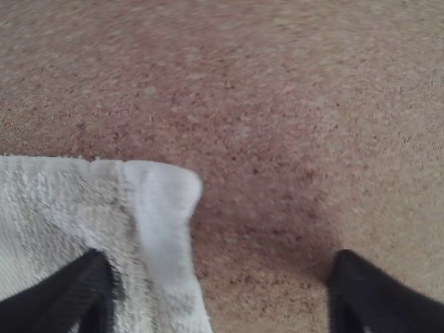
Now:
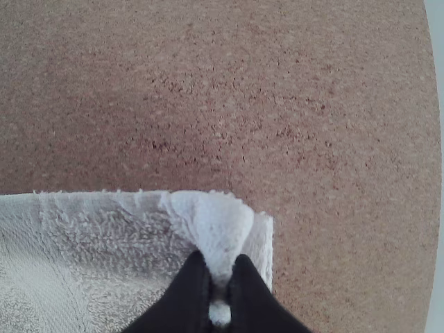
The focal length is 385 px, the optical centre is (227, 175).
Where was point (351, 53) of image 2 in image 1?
[349, 140]
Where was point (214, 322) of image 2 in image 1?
moved
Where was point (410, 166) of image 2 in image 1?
[420, 287]
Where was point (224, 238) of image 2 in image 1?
moved
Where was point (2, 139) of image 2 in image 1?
out of view
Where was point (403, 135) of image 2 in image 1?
[417, 252]
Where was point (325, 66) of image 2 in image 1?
[302, 171]
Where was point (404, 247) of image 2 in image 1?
out of view
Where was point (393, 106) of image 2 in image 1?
[408, 215]
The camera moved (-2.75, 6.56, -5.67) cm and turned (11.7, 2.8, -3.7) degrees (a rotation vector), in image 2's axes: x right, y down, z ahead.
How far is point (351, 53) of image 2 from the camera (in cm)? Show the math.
Same point in image 1: (349, 140)
Lens distortion: too large to triangulate
Depth ≈ 15.2 cm
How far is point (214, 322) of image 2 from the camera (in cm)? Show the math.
Same point in image 1: it moved, so can't triangulate
Depth ≈ 8.9 cm
